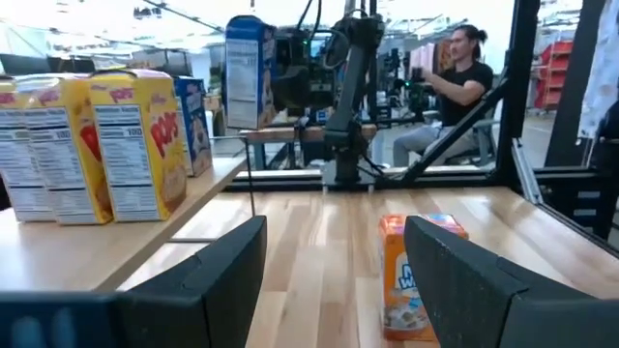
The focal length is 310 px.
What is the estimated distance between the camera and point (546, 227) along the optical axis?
1.728 feet

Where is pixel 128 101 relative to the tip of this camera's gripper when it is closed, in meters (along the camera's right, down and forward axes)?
(-0.150, -0.077, 0.127)

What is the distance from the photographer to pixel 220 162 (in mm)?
471

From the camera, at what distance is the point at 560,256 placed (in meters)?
0.442

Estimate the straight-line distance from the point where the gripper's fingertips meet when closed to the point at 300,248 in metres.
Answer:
0.410

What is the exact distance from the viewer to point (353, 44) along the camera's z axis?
70.7cm

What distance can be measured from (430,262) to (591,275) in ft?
1.525

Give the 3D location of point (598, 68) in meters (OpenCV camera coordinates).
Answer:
(2.489, -0.944, 2.695)

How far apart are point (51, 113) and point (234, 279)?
25.7 cm

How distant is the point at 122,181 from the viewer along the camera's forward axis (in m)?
0.256

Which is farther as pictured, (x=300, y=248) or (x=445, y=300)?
(x=300, y=248)

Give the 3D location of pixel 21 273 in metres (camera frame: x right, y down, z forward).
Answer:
(-0.192, 0.064, 0.205)

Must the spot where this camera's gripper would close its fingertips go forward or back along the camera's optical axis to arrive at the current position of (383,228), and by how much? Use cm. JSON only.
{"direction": "forward", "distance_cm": 19.1}

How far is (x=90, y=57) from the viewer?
4473mm

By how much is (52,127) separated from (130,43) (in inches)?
213.80

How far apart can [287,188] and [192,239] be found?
0.921 feet

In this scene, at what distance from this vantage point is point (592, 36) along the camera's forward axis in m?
2.801

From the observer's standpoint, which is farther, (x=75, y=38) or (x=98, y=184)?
(x=75, y=38)

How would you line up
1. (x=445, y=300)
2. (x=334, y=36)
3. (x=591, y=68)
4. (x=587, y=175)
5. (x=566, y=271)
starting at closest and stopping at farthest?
(x=445, y=300) < (x=566, y=271) < (x=334, y=36) < (x=587, y=175) < (x=591, y=68)

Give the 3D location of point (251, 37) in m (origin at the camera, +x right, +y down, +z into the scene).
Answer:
(-0.067, -0.156, 0.349)

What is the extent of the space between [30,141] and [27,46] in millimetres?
5463

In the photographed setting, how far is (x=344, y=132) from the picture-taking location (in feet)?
2.307

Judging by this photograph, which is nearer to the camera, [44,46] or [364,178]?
[364,178]

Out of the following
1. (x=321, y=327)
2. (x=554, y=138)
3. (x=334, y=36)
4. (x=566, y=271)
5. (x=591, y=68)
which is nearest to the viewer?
(x=321, y=327)

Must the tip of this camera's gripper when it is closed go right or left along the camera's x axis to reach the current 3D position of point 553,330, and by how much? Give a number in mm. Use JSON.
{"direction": "right", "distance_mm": 28}

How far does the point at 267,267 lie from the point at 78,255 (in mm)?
272

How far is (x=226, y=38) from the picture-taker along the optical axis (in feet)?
1.162
